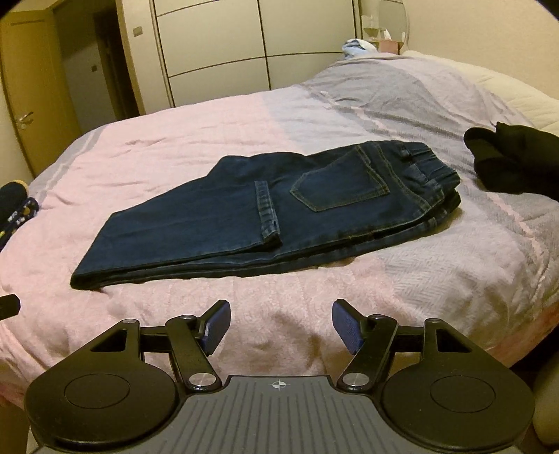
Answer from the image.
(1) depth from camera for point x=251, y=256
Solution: 0.307 metres
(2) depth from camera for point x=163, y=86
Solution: 1.700 metres
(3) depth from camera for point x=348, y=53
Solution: 1.423 metres
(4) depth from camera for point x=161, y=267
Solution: 0.293 metres
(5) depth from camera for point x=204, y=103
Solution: 1.112 metres
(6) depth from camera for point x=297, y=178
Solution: 0.415 metres
